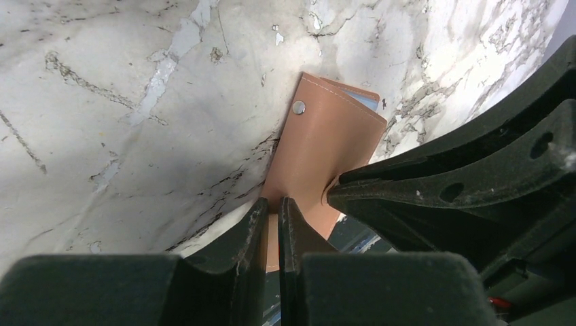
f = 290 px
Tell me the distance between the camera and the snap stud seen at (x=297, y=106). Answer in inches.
5.5 in
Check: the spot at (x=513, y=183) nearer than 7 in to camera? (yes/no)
yes
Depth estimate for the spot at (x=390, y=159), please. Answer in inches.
5.8 in
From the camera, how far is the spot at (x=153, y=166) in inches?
4.3 in
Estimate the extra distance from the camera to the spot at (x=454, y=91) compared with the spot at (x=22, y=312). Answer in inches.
10.4 in
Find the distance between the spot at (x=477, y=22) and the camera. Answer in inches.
10.2 in
